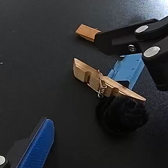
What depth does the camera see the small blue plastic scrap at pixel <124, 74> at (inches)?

Depth: 6.0 in.

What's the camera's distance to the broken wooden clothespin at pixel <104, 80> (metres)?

Looks like 0.140 m.

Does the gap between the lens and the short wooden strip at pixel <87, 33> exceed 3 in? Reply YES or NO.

YES

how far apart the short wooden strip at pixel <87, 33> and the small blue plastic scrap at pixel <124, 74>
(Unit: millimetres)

My estimate is 56 mm.

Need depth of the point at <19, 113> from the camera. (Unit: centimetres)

Maybe 14.3 cm.

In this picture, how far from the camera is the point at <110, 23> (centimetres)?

The point at <110, 23> sits about 19.5 cm away.

